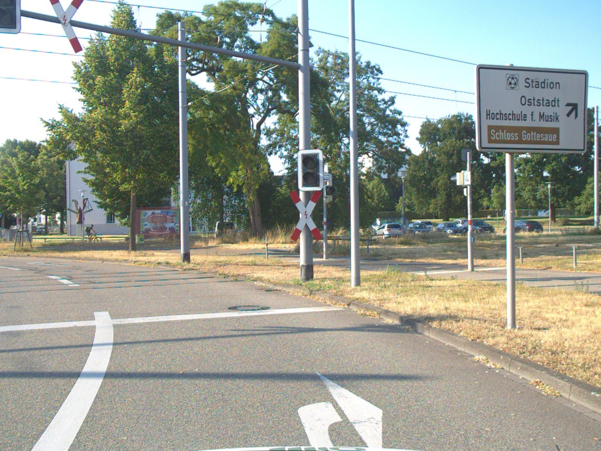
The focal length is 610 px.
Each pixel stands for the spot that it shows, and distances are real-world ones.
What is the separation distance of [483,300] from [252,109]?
25.5 m

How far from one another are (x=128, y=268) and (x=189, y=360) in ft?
52.9

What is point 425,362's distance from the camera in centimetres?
672

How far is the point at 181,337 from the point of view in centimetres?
828

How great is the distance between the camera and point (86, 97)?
88.5ft

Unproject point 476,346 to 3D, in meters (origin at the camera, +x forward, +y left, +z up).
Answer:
(7.25, -2.08, -1.36)

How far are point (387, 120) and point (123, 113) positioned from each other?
21.8 meters

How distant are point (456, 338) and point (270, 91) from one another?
26.1m

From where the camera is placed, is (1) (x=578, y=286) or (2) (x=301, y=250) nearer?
(1) (x=578, y=286)

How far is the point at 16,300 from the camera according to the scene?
41.4ft

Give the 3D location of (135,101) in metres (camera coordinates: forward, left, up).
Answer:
(25.52, 6.99, 5.02)

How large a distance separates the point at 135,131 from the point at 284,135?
18.7 metres

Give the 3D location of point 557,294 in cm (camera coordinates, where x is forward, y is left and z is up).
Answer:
(1153, -483, -124)

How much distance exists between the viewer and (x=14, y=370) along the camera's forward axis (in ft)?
21.3

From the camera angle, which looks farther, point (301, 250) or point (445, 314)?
point (301, 250)

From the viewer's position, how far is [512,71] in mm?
8335

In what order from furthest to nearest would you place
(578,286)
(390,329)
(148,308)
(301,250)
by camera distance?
(301,250)
(578,286)
(148,308)
(390,329)

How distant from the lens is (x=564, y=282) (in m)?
14.1

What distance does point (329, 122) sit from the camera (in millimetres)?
39160

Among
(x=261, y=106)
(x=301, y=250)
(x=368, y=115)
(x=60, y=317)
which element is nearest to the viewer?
(x=60, y=317)

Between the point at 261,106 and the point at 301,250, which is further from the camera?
the point at 261,106

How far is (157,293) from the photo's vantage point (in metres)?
13.8

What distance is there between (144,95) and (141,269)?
343 inches
